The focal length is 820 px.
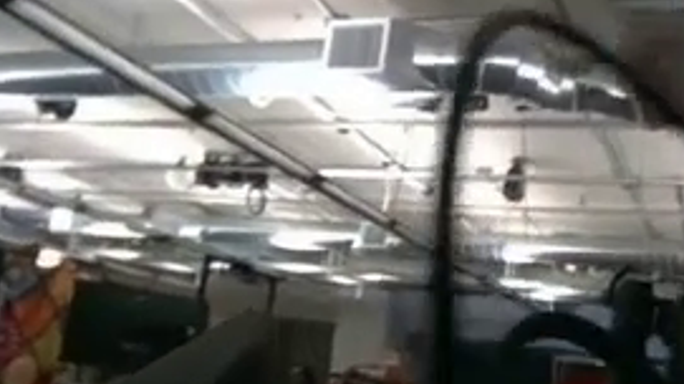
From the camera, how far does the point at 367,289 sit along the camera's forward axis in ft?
16.976

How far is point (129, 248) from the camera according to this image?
5.307 m

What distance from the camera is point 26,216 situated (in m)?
5.270

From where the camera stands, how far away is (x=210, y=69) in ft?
13.274

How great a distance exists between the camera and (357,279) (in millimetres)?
5228

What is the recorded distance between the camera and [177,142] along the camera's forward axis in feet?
17.285

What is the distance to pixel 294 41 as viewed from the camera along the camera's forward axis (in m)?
3.948

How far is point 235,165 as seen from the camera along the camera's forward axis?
5224mm

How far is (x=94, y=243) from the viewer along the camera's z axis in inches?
208.73
